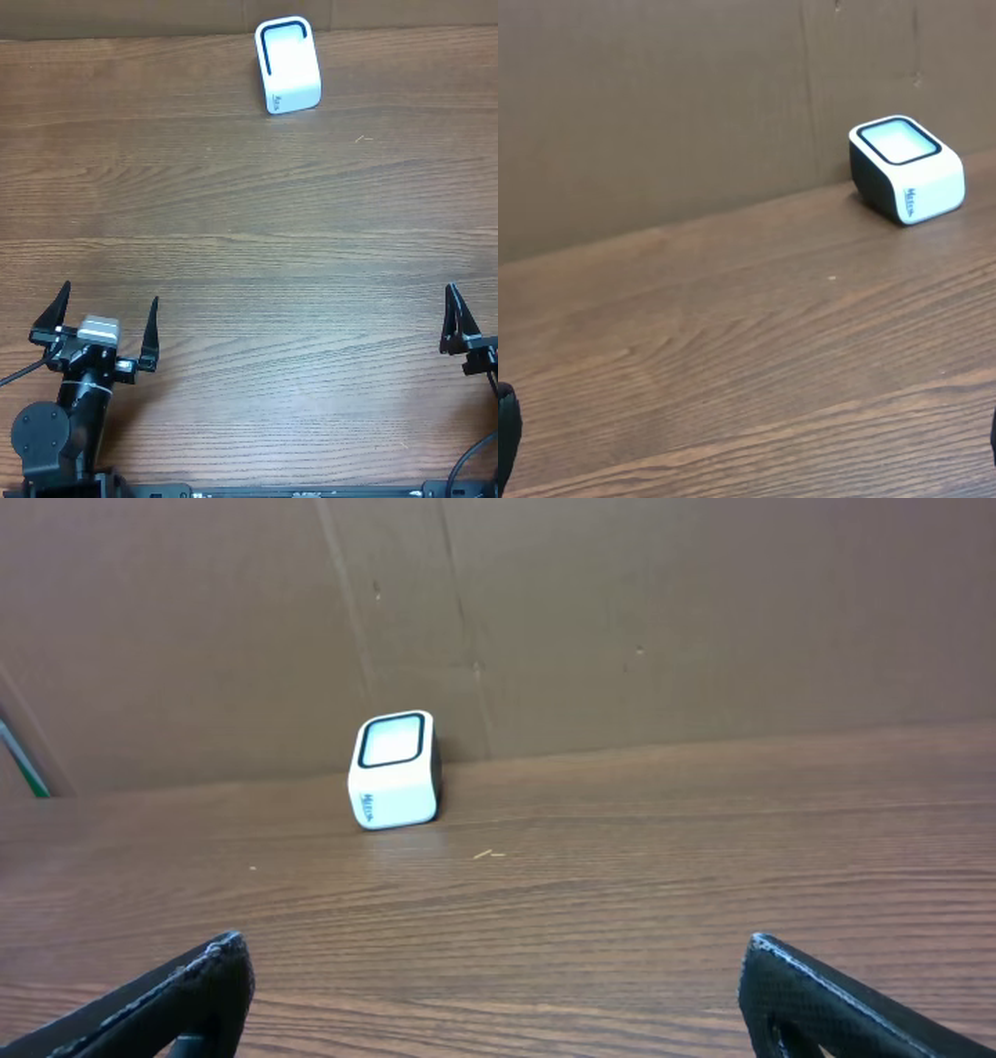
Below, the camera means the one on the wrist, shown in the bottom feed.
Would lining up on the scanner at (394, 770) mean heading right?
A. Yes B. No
B.
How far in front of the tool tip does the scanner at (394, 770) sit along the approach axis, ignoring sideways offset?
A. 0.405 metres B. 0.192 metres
A.
